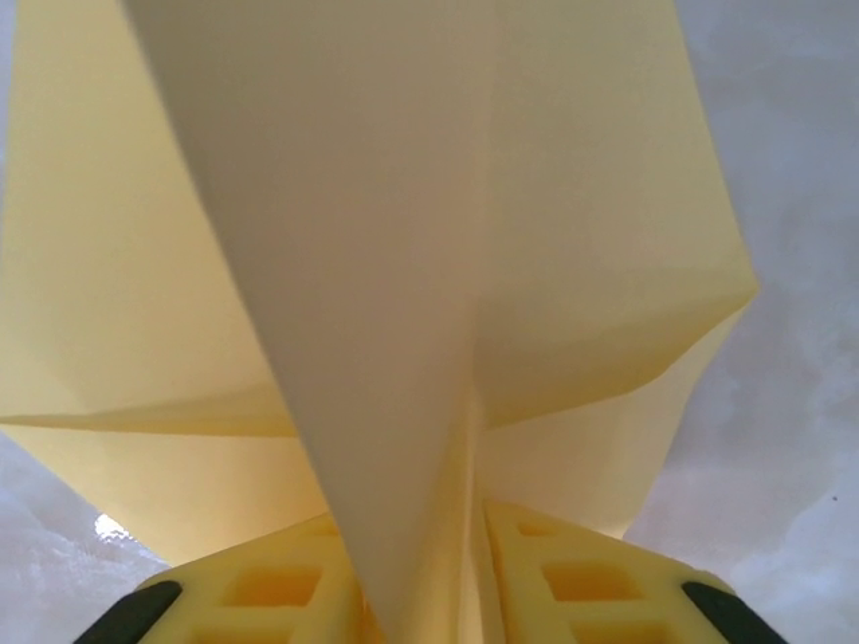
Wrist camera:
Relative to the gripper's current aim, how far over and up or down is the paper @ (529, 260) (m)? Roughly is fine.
Right: 0.02m, up: 0.04m
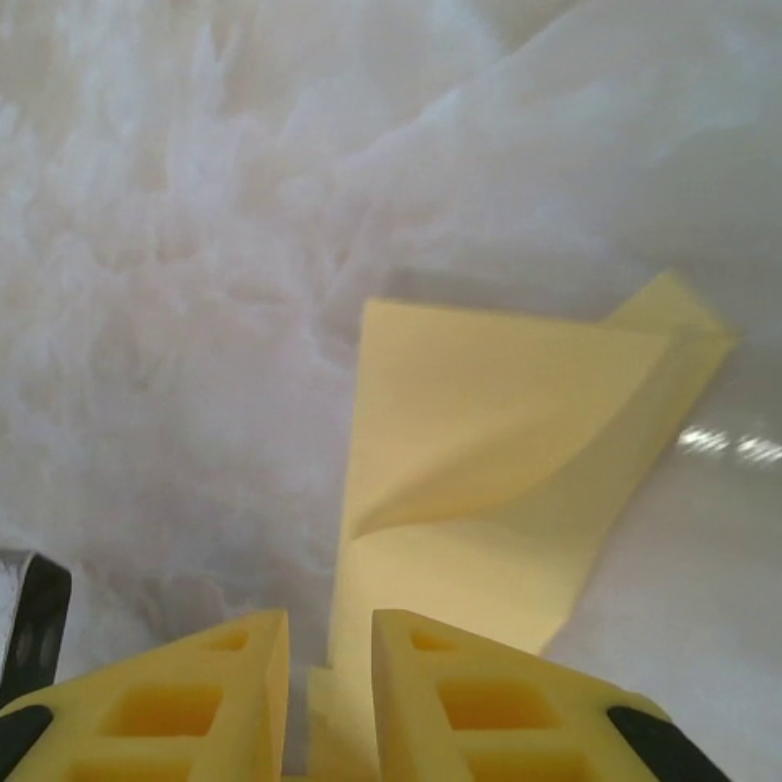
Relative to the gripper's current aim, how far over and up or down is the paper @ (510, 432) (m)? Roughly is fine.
Right: 0.04m, up: 0.01m
